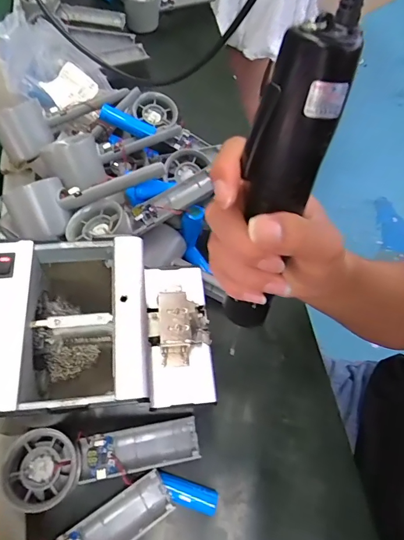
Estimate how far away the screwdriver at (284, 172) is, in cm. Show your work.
Edge pixels: (335, 19), (226, 314)
Real span across the view ~ 18.5 cm
Span in the image = sqrt((335 - 226)**2 + (314 - 19)**2) = 314 px
Focal length ~ 400 px
Distance = focal length * real span / span in the image = 400 * 18.5 / 314 = 23.6 cm
